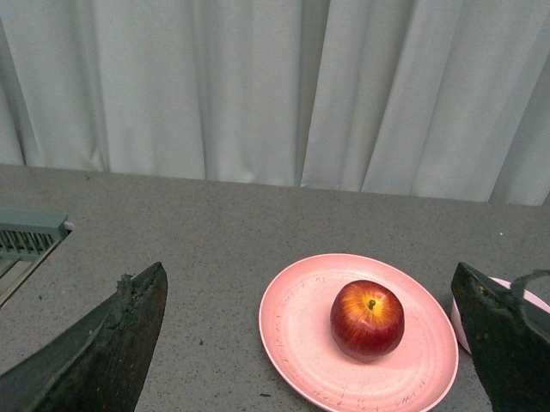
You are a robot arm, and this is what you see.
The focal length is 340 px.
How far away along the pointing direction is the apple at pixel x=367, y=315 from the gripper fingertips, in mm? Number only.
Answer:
169
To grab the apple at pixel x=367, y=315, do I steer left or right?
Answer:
right
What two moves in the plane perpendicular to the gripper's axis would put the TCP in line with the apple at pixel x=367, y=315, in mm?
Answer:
85 to the right, 199 down
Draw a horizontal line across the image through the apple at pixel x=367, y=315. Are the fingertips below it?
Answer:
no
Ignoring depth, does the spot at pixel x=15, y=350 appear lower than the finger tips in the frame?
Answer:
yes
